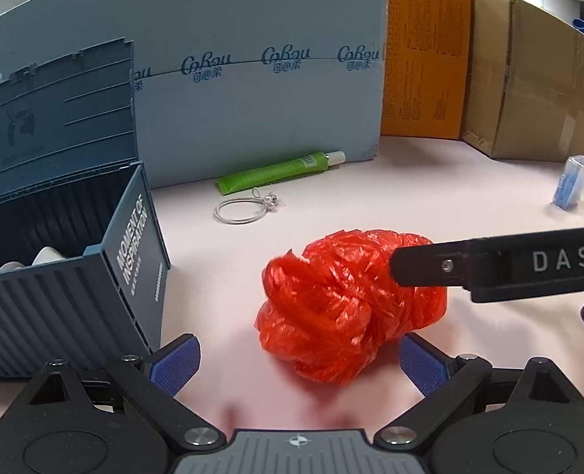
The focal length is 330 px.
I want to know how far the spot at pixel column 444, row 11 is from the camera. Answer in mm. 419 millimeters
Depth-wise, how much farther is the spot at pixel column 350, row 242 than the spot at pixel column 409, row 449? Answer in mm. 107 millimeters
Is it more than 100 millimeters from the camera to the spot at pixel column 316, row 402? yes
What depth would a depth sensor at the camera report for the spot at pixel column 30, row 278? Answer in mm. 126 millimeters
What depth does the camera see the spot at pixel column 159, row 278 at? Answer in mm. 233 millimeters
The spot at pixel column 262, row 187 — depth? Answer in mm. 384 millimeters
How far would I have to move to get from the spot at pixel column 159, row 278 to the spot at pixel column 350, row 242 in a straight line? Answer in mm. 148 millimeters
